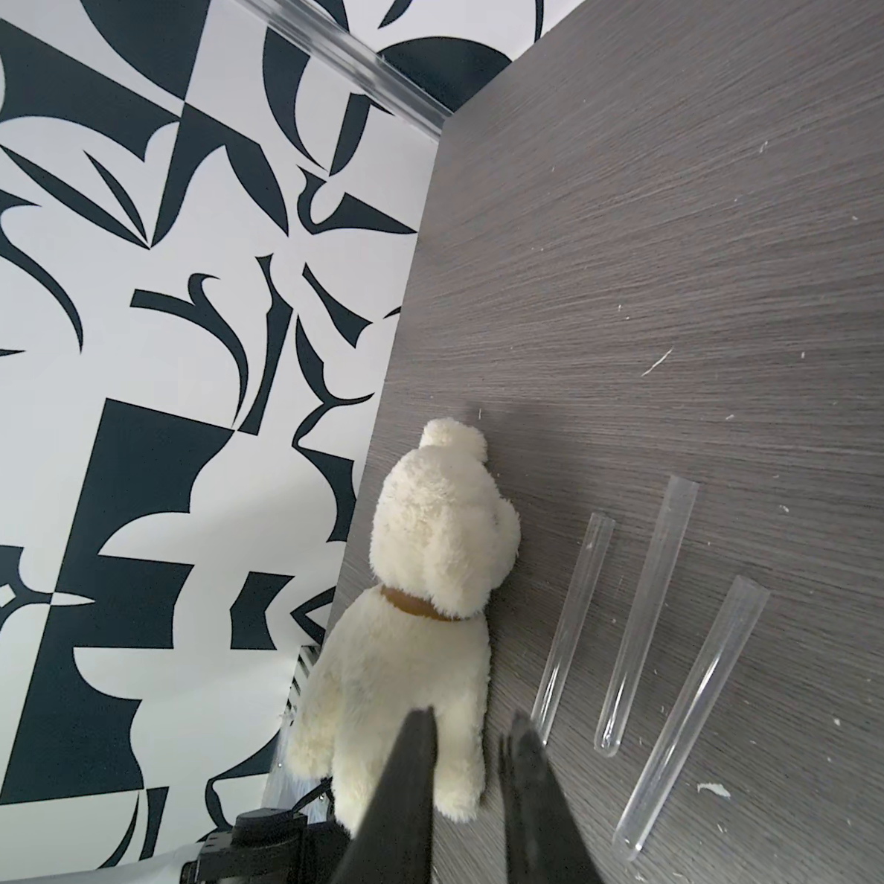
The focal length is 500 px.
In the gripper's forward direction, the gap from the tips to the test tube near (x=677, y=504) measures 18.0 cm.
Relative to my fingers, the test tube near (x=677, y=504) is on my right.
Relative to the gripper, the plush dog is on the left.
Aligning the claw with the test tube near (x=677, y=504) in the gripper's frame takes 10.7 cm right and 6.4 cm down.
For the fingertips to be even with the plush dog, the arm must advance 17.1 cm.
